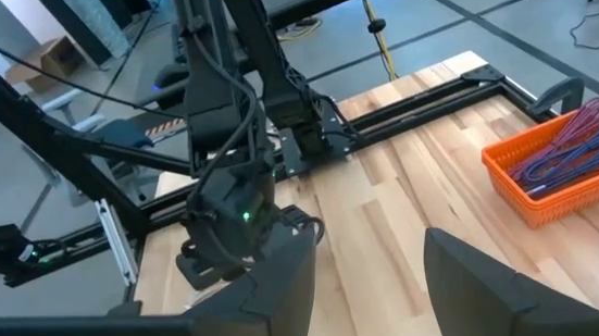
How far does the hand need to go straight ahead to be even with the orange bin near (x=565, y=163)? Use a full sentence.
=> The gripper's remaining advance to be level with the orange bin near (x=565, y=163) is 32.4 cm.
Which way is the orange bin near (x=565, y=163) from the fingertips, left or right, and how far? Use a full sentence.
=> The left/right gap between the gripper fingers and the orange bin near (x=565, y=163) measures 27.2 cm to the right.
